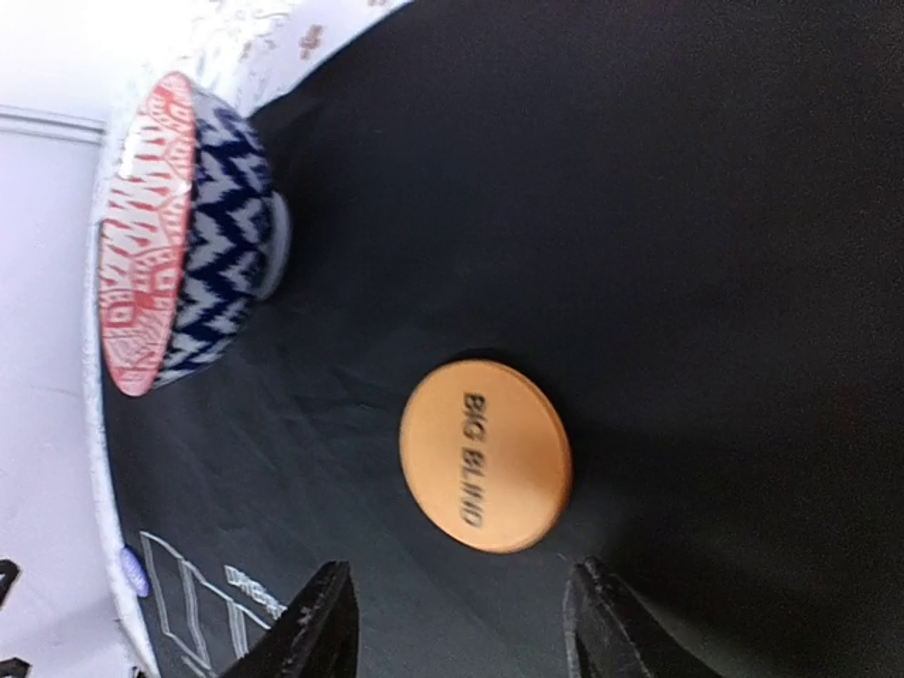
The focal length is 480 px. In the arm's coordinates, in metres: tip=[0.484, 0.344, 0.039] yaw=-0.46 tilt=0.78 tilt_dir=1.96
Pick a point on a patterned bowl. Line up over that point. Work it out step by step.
Patterned bowl: at (195, 229)
Spot straight below the gripper: (512, 549)
Gap right in the picture: about -0.063 m
Gap up in the picture: about 0.082 m
Picture right, in the arm's axes = (cos(yaw), sin(yaw)) = (cos(-0.46), sin(-0.46)) = (0.896, -0.444)
Picture up, in the arm's axes = (-sin(yaw), cos(yaw)) = (0.444, 0.896)
Move = gap right * picture right + gap up * picture up = -0.063 * (0.896, -0.444) + 0.082 * (0.444, 0.896) = (-0.020, 0.101) m
New position = tip + move = (0.484, 0.344) + (-0.020, 0.101) = (0.464, 0.445) m
Length of the move = sqrt((-0.020)^2 + 0.101^2) = 0.103 m
Lined up already (within 0.02 m)? 0.103 >= 0.02, so no
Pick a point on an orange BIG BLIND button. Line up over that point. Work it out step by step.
Orange BIG BLIND button: at (482, 441)
Spot straight below the gripper: (512, 549)
Gap right in the picture: about -0.008 m
Gap up in the picture: about 0.027 m
Picture right, in the arm's axes = (cos(yaw), sin(yaw)) = (cos(-0.46), sin(-0.46)) = (0.896, -0.444)
Picture up, in the arm's axes = (-sin(yaw), cos(yaw)) = (0.444, 0.896)
Move = gap right * picture right + gap up * picture up = -0.008 * (0.896, -0.444) + 0.027 * (0.444, 0.896) = (0.005, 0.028) m
New position = tip + move = (0.484, 0.344) + (0.005, 0.028) = (0.489, 0.372) m
Length of the move = sqrt(0.005^2 + 0.028^2) = 0.028 m
Lined up already (within 0.02 m)? 0.028 >= 0.02, so no
